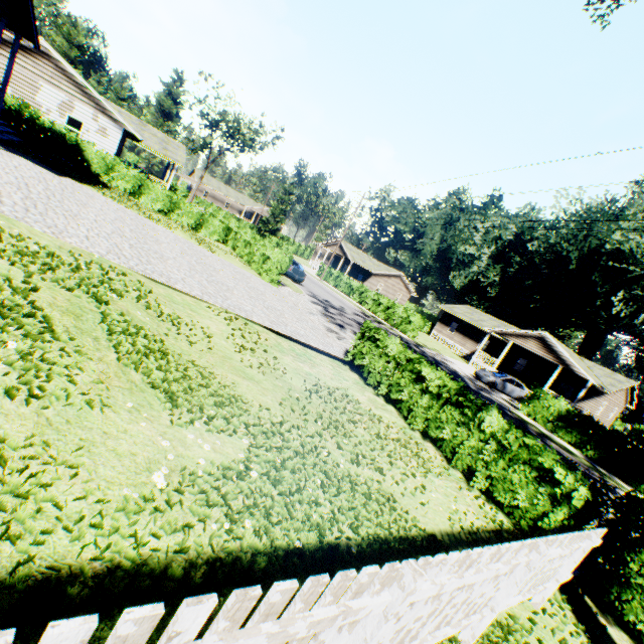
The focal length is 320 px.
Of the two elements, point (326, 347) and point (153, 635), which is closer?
point (153, 635)

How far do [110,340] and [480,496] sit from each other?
8.18 meters

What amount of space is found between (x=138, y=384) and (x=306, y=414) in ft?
10.6

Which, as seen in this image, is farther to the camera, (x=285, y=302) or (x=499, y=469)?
(x=285, y=302)

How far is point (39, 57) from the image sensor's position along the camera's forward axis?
20.2 m

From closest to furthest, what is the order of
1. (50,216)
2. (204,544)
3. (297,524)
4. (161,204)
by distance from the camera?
(204,544), (297,524), (50,216), (161,204)

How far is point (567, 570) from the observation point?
4.88m

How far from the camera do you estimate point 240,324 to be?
9227 millimetres

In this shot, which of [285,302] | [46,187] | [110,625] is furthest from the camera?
[285,302]

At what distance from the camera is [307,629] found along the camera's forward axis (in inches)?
60.2

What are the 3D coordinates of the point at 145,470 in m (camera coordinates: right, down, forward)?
(-1.69, 1.42, 3.08)

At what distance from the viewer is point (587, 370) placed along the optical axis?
1200 inches

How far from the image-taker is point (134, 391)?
157 inches

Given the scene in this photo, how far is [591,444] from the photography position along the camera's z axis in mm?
19109

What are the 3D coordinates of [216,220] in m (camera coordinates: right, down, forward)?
(-9.00, -8.66, 27.56)

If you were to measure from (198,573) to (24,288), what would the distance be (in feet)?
12.2

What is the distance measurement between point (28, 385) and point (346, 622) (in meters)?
3.14

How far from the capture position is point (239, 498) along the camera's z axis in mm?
3465

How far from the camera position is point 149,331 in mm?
5156

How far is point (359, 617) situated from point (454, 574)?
1033mm

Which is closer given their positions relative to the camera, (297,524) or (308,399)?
(297,524)

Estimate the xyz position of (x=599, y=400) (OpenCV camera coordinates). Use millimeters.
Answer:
(27106, 7724, 31484)

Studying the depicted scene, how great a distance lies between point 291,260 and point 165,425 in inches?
688
